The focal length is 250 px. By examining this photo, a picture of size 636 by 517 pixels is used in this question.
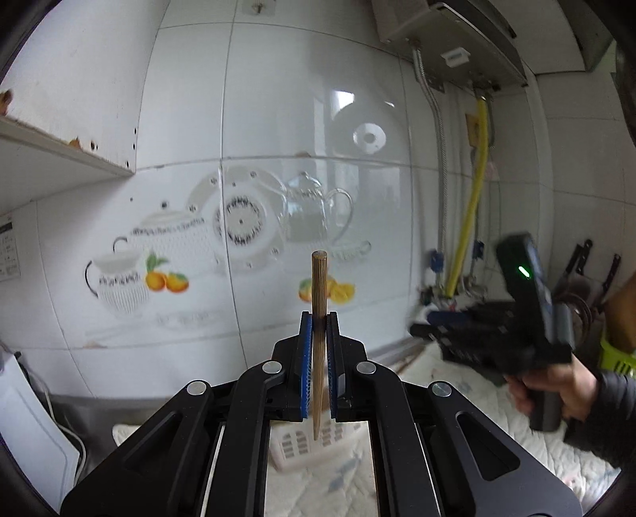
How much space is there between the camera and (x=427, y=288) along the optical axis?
0.485m

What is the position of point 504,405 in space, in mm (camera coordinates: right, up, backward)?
(390, -314, -338)

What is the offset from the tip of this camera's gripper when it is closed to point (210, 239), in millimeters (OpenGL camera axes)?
(-148, 59, -174)

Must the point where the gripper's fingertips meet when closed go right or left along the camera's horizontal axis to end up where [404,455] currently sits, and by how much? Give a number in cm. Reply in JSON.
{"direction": "right", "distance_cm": 2.1}

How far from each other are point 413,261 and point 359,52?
42.2cm

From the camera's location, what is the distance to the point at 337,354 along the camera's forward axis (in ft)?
0.283

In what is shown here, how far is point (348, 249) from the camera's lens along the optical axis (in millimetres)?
395

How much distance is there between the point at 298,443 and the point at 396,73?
0.662 meters

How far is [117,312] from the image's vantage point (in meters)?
0.259

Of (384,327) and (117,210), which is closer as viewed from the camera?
(117,210)

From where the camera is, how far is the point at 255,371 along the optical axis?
0.076 m

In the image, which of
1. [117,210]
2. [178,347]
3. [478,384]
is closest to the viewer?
[117,210]

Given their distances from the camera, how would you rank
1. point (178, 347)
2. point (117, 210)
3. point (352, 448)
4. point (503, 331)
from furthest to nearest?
point (352, 448) → point (178, 347) → point (117, 210) → point (503, 331)

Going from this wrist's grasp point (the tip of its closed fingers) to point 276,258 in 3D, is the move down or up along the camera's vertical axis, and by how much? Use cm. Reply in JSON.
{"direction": "up", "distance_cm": 3.3}

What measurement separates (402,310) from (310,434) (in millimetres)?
302

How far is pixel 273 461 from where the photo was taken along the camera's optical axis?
283mm

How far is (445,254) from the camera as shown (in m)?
0.499

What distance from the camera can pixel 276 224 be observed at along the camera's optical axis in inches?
13.34

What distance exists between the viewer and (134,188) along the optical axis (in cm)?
24.5

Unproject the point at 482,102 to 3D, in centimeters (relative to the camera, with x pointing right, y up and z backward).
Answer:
(34.0, 32.6, -35.2)

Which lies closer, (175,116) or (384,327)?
(175,116)

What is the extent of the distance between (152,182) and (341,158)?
27.9cm

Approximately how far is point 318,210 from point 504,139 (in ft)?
1.844

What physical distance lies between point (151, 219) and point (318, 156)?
254mm

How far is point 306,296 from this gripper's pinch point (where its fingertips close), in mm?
251

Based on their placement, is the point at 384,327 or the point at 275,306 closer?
the point at 275,306

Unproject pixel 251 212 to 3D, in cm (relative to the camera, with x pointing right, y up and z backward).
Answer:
(-9.4, 6.1, -32.2)
